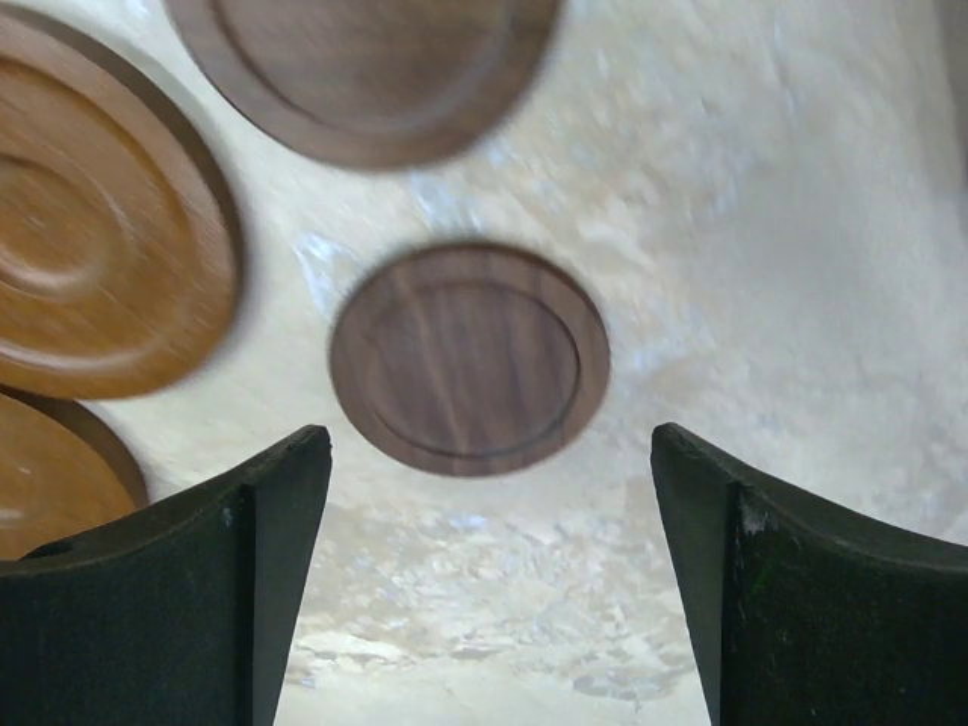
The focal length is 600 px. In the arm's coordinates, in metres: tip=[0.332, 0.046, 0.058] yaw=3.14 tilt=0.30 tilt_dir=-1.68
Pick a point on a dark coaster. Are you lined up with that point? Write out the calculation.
Dark coaster: pixel (469, 359)
Spot straight below the gripper: (486, 344)
Gap right in the picture ≈ -0.005 m
Gap up in the picture ≈ -0.005 m
Picture right, in the arm's axes = (cos(yaw), sin(yaw)) = (cos(3.14), sin(3.14)) = (-1.000, 0.002)
Picture up, in the arm's axes = (-sin(yaw), cos(yaw)) = (-0.002, -1.000)
Move = gap right × picture right + gap up × picture up = -0.005 × (-1.000, 0.002) + (-0.005) × (-0.002, -1.000) = (0.005, 0.005) m
New position = tip + move = (0.332, 0.046) + (0.005, 0.005) = (0.337, 0.051) m
Distance to move = √(0.005² + 0.005²) = 0.007 m
Lined up (within 0.02 m)? 0.007 < 0.02, so yes
